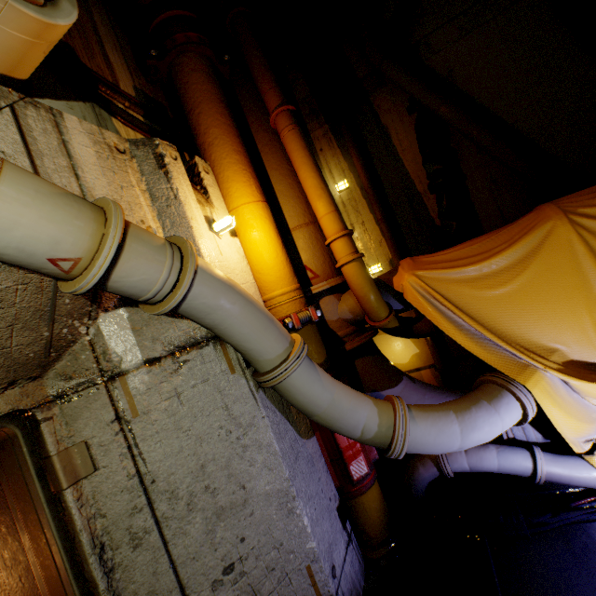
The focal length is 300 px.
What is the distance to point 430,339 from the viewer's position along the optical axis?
4.15 m

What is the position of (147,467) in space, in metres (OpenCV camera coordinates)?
(-0.92, 1.04, 1.82)

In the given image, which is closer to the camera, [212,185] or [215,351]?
[215,351]

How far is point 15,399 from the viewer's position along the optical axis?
1545 millimetres

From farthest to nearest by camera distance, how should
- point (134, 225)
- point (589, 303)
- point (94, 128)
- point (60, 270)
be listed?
point (589, 303) → point (94, 128) → point (134, 225) → point (60, 270)

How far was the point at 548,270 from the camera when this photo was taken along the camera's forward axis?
8.87 feet

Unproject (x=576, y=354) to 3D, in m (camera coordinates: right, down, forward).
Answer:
(2.50, 0.51, 2.68)

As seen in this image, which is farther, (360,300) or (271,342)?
(360,300)

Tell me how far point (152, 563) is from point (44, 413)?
107cm

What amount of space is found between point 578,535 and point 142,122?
5.06m

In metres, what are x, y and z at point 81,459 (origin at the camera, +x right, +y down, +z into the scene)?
(-1.22, 0.91, 1.68)

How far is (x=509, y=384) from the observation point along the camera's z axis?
248 cm

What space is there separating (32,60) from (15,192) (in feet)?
4.14

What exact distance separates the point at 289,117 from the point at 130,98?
1520mm

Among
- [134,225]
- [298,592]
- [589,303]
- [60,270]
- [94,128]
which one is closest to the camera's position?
[60,270]

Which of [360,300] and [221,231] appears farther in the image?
[360,300]

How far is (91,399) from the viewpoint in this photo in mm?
1759

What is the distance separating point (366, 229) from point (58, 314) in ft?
12.8

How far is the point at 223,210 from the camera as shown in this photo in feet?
9.07

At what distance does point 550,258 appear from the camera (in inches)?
106

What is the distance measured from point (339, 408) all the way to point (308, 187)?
2190mm

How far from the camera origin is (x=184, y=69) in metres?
2.96

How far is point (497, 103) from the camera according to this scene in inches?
148
